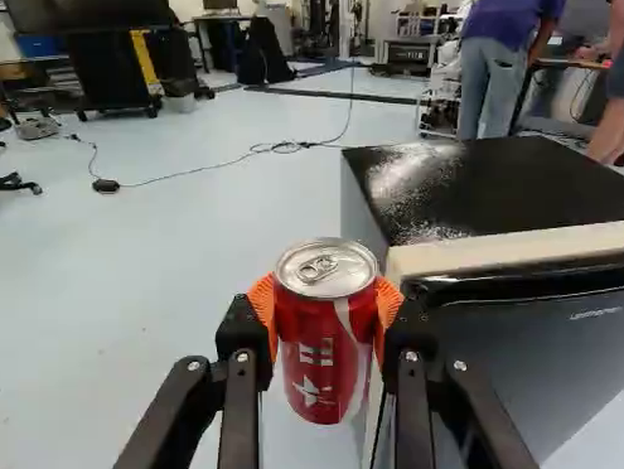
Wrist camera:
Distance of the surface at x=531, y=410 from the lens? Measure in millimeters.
It's roughly 494 mm from the lens.
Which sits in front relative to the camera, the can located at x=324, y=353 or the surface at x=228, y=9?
The can located at x=324, y=353 is the nearer one.
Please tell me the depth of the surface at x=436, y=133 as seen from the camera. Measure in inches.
The surface at x=436, y=133 sits about 114.1 in away.
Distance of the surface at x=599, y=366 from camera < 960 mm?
Yes
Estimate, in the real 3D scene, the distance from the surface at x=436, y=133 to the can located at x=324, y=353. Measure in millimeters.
The distance is about 3181 mm.
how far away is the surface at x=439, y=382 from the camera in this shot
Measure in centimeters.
Somewhere near 11.8 cm.
